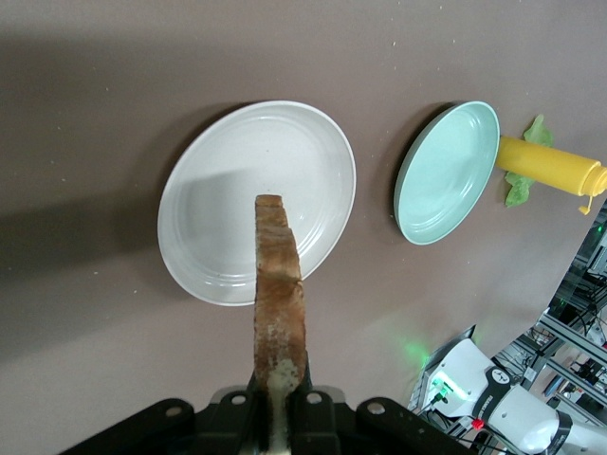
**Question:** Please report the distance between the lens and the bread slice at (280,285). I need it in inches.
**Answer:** Approximately 5.5 inches.

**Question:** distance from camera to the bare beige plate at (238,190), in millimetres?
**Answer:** 328 millimetres from the camera.

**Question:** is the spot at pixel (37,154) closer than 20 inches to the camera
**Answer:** yes

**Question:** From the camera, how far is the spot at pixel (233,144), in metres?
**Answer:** Somewhere near 0.302 metres.

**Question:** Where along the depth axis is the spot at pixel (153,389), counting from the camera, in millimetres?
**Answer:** Roughly 382 millimetres from the viewpoint.

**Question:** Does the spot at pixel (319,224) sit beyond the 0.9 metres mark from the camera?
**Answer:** no

